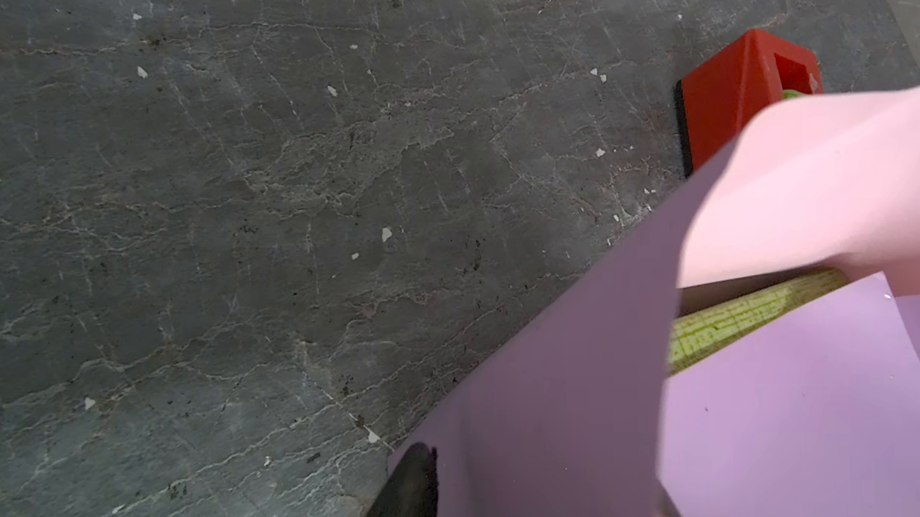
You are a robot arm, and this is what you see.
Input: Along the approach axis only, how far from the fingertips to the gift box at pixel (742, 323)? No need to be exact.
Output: 3 centimeters
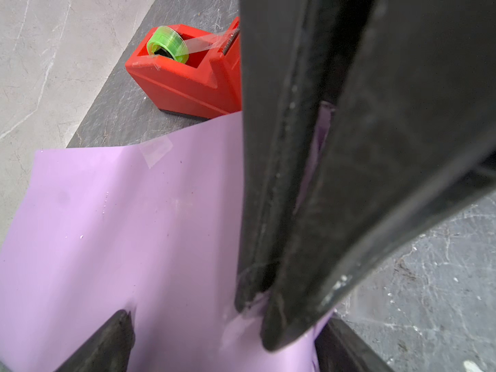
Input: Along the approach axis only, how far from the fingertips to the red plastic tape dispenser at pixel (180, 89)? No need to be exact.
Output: 19 centimeters
